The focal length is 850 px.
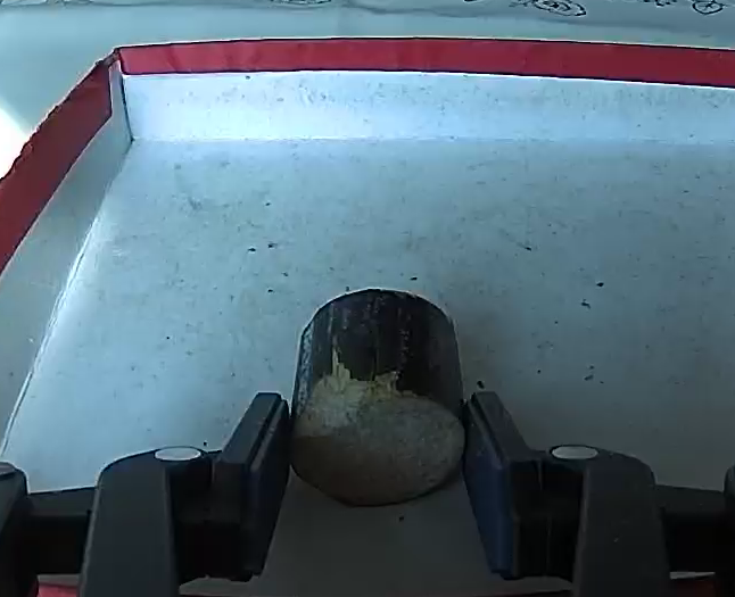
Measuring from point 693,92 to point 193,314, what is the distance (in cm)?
18.2

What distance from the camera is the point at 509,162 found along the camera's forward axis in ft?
0.877

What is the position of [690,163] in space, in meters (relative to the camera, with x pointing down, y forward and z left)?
(-0.043, 0.267, -0.107)

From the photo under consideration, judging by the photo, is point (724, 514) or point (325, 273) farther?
point (325, 273)

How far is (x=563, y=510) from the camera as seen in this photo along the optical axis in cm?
10.5

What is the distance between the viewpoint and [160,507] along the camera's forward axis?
0.297ft

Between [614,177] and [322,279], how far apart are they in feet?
0.334

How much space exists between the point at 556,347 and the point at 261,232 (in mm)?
90

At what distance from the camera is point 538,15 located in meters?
0.370

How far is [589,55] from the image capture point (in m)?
0.265

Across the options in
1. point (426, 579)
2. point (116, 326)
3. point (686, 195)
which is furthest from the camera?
point (686, 195)

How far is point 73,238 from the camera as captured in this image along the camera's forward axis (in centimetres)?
23.1

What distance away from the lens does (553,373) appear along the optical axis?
199mm

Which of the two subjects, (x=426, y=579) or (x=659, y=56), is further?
(x=659, y=56)

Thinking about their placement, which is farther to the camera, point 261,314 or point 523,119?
point 523,119

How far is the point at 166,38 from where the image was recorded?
35.2 centimetres

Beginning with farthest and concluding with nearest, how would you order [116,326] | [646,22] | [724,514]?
[646,22] → [116,326] → [724,514]

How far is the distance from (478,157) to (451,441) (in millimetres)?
142

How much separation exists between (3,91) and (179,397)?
0.624 ft

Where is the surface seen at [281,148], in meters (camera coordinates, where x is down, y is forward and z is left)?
(-0.049, 0.275, 0.028)

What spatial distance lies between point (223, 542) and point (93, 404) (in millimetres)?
98

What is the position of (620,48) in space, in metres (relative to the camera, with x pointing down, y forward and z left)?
(-0.081, 0.263, -0.084)

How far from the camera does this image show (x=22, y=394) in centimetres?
19.1
